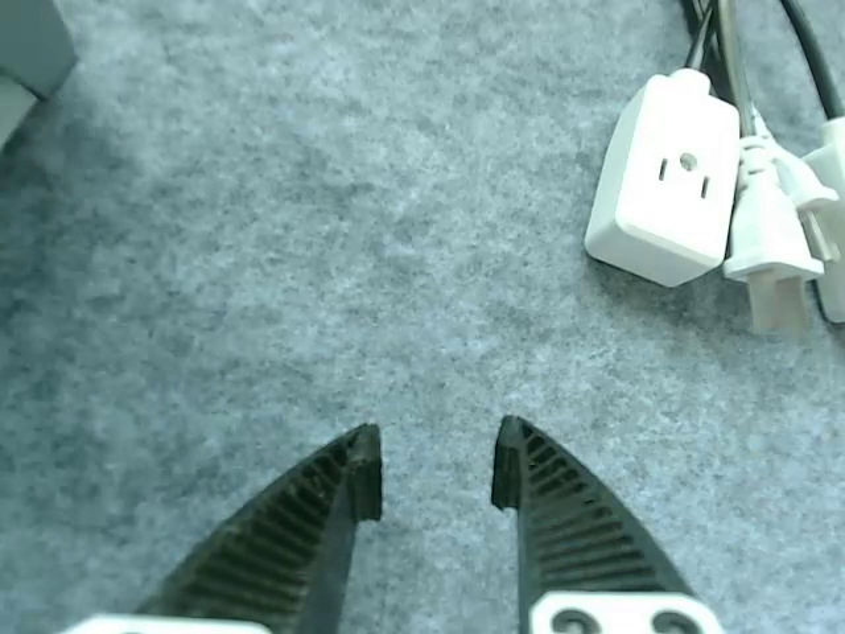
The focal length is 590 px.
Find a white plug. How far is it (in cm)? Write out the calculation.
Pixel: (667, 185)
Edge pixels: (646, 278), (699, 73)
Span in pixels = √((699 - 646)² + (278 - 73)²) = 212 px
Real span ≈ 5.6 cm
Depth = focal length · real span / span in pixels = 590 · 5.6 / 212 = 15.6 cm
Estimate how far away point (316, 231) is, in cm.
14.4
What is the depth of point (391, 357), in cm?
14.4
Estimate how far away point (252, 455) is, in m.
0.134
